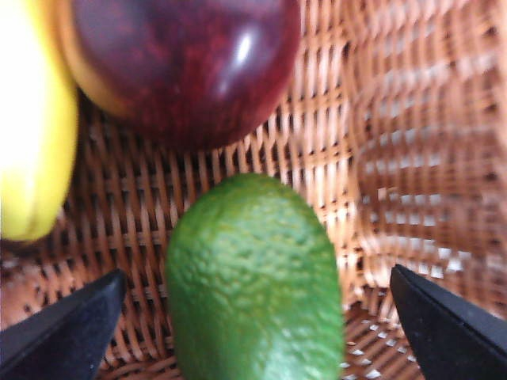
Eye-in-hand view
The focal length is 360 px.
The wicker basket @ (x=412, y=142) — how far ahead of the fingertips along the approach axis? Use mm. 19 mm.
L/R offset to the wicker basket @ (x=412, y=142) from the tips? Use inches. 2.1 in right.
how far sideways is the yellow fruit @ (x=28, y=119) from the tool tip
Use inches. 2.6 in left.
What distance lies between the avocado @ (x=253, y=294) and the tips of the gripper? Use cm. 2.6 cm.
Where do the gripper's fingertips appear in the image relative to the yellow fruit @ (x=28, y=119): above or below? Below.
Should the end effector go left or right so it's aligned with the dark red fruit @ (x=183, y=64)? Left.
